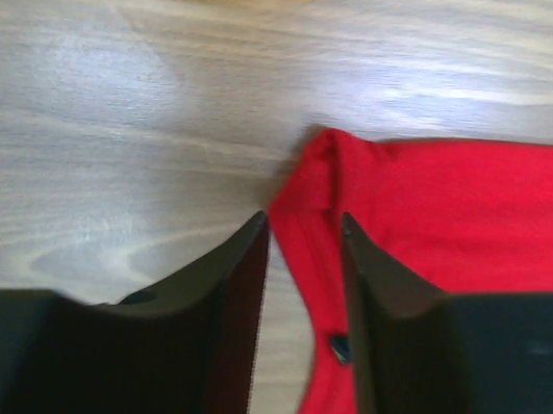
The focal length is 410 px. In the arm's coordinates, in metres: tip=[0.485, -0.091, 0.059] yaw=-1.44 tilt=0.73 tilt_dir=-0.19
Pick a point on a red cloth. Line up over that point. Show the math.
Red cloth: pixel (479, 215)
Spot straight below the gripper: (285, 199)
Error right in the image ~ 0.101 m
Error up in the image ~ -0.016 m
Image right, in the arm's axes = (cos(yaw), sin(yaw)) = (cos(-1.44), sin(-1.44)) = (0.130, -0.991)
Image up, in the arm's axes = (-sin(yaw), cos(yaw)) = (0.991, 0.130)
Move = error right * image right + error up * image up = 0.101 * (0.130, -0.991) + (-0.016) * (0.991, 0.130) = (-0.003, -0.102) m
New position = tip + move = (0.485, -0.091) + (-0.003, -0.102) = (0.482, -0.193) m
Distance to move = sqrt((-0.003)**2 + (-0.102)**2) = 0.102 m
Already lined up (within 0.02 m)? 0.102 >= 0.02, so no
